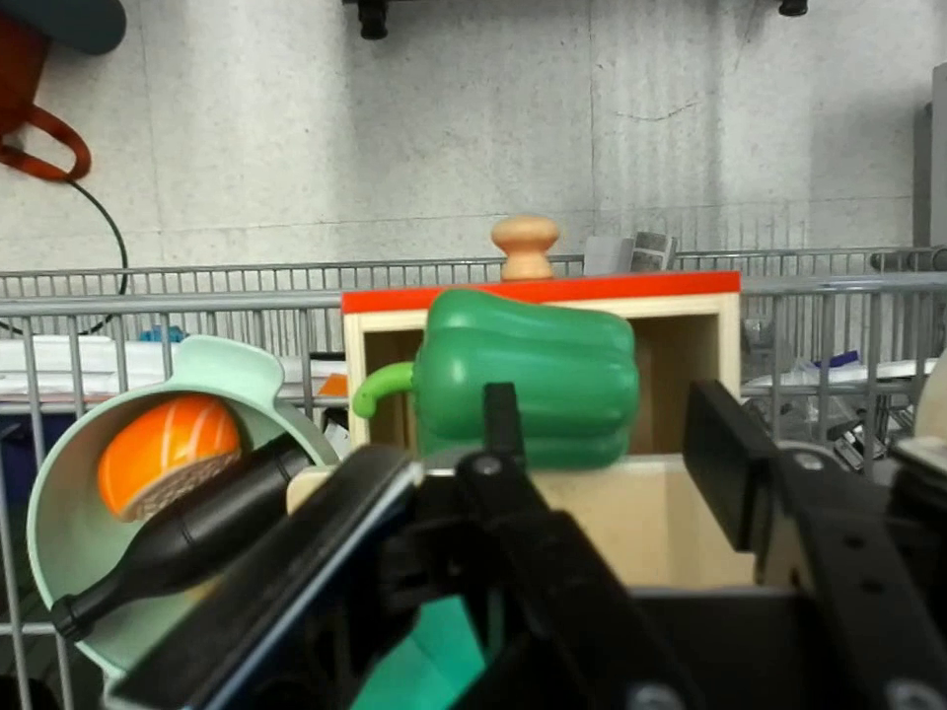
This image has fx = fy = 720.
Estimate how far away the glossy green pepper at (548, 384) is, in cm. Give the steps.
Actual size ~ 6.6 cm
Endpoints: (386, 365), (637, 395)
Apparent size = sqrt((637 - 386)**2 + (395 - 365)**2) = 253 px
Distance from the camera = focal length * actual size / apparent size = 720 * 6.6 / 253 = 18.8 cm
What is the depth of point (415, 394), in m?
0.184
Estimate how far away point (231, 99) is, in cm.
97.0
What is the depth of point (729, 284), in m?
0.204
